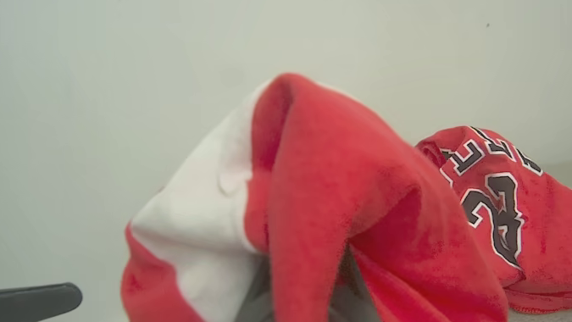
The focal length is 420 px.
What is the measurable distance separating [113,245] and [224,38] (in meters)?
0.357

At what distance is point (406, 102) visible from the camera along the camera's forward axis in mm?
685

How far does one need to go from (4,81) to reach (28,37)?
6.4cm

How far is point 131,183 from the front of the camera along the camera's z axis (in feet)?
2.073

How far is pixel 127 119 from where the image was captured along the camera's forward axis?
59.9 centimetres

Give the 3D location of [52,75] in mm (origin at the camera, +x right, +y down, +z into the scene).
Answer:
(-295, -108, 560)

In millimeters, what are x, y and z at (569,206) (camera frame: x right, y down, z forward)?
(203, 32, 279)

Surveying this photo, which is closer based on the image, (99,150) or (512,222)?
(512,222)

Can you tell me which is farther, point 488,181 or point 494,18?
point 494,18

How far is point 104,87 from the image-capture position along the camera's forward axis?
578 mm

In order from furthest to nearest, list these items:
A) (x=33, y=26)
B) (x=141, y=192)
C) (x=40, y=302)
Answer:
1. (x=141, y=192)
2. (x=33, y=26)
3. (x=40, y=302)

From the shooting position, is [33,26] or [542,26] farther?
[542,26]

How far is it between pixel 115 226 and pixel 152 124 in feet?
0.558

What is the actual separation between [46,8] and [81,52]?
61 mm

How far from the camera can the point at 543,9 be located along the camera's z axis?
669 millimetres

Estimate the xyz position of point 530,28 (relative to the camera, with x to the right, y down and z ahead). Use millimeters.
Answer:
(412, -224, 678)

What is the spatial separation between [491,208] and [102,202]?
0.538m

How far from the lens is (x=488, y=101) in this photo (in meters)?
0.715

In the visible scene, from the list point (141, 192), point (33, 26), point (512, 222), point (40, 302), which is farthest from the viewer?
point (141, 192)

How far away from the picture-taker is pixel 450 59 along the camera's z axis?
2.210 feet

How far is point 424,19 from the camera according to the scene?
2.106ft

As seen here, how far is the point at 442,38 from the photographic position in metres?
0.658

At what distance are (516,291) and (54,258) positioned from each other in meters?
0.634
